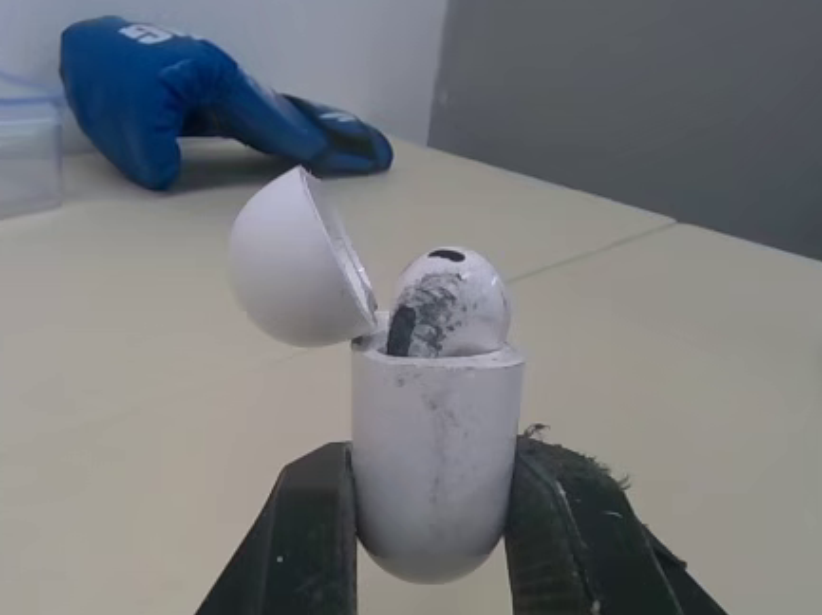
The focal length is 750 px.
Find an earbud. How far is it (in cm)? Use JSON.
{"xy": [450, 306], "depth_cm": 8.1}
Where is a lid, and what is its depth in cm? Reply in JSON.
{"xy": [298, 278], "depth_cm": 8.1}
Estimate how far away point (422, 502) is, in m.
0.08
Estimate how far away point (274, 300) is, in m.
0.08
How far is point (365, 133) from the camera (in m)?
0.75
